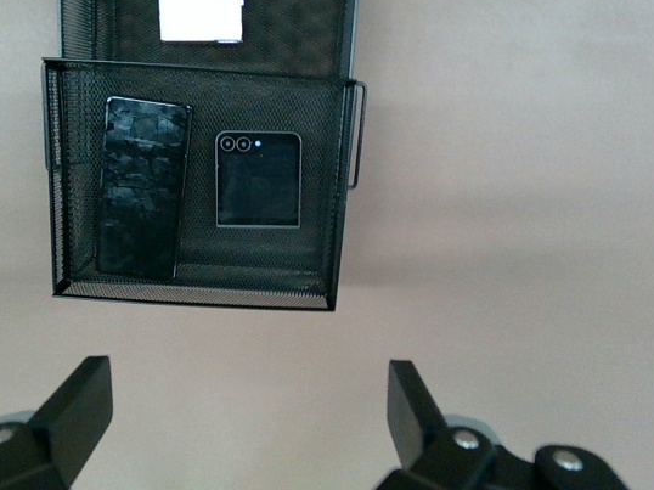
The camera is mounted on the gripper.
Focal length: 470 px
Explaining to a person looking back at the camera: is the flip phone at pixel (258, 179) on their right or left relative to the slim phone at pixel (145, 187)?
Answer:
Left
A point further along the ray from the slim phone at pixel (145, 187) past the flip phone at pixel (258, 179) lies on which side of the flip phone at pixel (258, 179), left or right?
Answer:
Right
